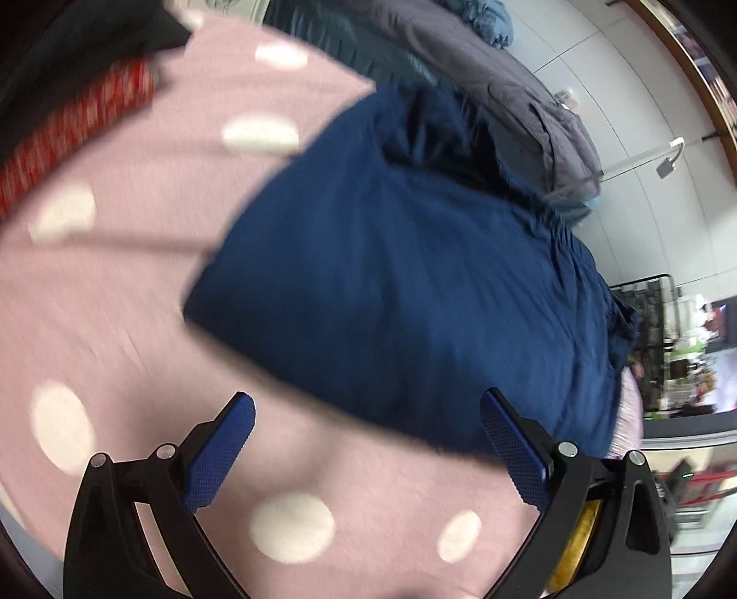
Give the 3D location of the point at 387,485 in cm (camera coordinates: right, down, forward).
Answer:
(1.8, 14.4, 19.8)

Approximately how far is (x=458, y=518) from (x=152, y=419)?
287 mm

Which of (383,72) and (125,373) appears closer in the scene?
(125,373)

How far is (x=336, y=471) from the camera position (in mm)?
186

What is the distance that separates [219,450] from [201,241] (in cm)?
15.4

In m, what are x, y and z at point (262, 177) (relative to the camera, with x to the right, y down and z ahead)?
(-0.086, -0.108, 0.206)

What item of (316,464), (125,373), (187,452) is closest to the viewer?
(187,452)

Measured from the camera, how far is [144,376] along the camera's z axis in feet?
0.46

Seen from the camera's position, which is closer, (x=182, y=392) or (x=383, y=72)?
(x=182, y=392)

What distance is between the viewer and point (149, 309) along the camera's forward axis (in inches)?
5.93

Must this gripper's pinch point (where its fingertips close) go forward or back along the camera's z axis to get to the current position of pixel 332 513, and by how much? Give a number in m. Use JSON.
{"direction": "forward", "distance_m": 0.043}

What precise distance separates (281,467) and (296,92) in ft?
1.16

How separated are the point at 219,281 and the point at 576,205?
867 millimetres

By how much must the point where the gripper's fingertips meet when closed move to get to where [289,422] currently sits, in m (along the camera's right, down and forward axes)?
(-0.053, 0.045, 0.050)

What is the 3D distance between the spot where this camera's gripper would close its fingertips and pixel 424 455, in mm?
137

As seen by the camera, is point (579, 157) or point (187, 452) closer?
point (187, 452)

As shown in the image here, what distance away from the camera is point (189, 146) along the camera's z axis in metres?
0.18

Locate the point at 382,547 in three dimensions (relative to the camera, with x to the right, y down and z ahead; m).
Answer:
(0.014, 0.211, 0.184)

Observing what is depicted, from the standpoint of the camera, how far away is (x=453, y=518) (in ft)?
0.71

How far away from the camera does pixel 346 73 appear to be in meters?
0.28

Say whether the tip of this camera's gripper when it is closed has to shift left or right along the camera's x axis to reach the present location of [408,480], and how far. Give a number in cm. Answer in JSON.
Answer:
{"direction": "right", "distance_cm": 3.6}

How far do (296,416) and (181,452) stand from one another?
0.408 feet

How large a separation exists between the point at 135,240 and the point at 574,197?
88.5cm

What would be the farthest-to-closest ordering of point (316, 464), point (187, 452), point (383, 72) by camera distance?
1. point (383, 72)
2. point (316, 464)
3. point (187, 452)

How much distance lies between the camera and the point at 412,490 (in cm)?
20.6

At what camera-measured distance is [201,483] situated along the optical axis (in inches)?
2.41

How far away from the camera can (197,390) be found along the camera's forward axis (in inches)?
6.21
